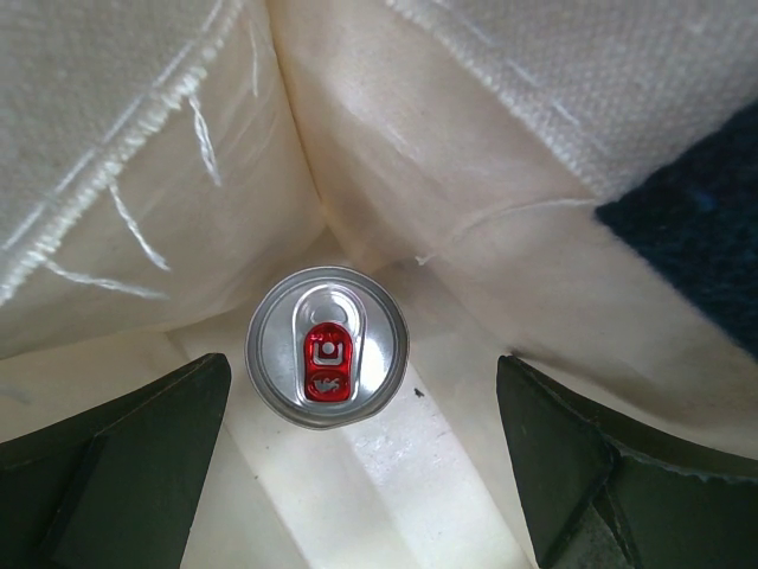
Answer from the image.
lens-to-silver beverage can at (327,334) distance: 5.7 inches
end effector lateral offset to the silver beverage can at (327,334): left by 0.4 inches
